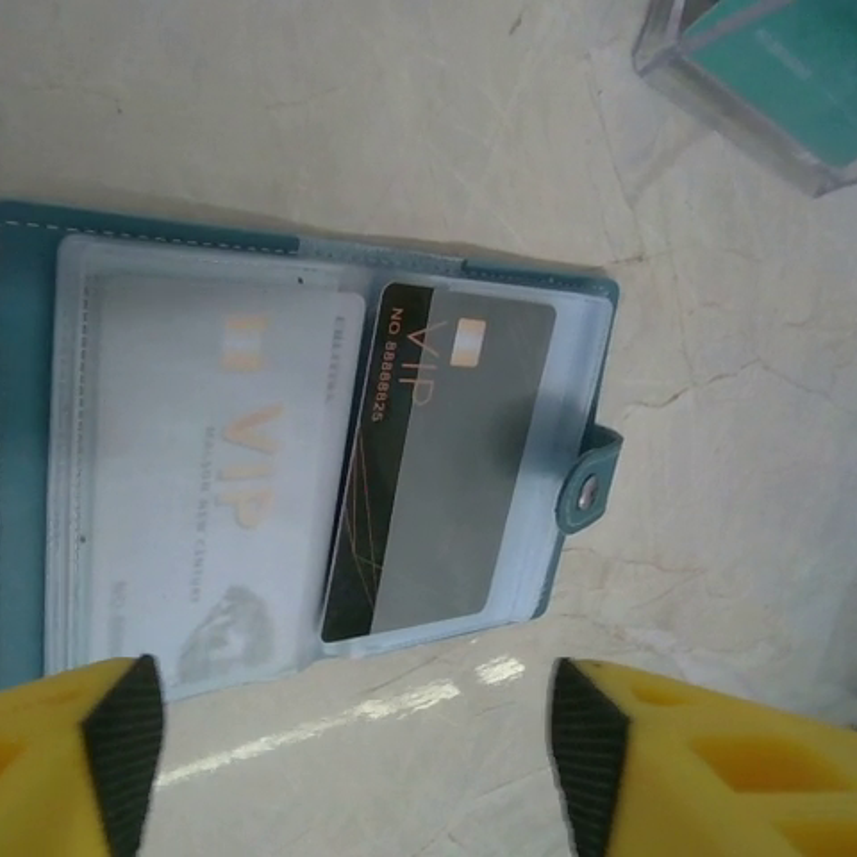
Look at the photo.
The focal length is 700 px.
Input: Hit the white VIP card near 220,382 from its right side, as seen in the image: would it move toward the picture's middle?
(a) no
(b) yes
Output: (a)
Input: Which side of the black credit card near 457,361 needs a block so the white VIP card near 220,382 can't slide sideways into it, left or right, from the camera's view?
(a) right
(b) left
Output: (b)
